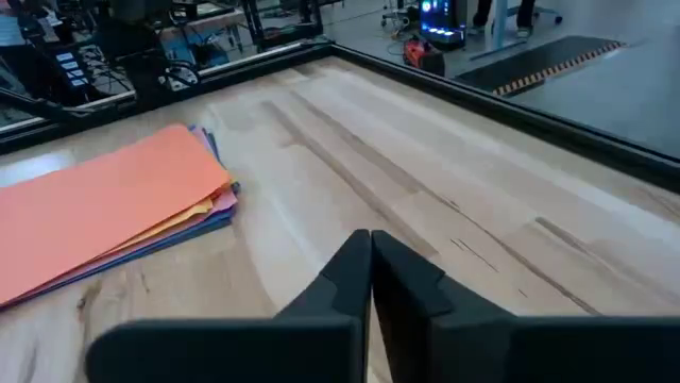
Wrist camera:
Taken left-right from the claw, the orange-red sheet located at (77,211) is located 29 cm left.
The axial distance from the jaws to the orange-red sheet is 24 cm.
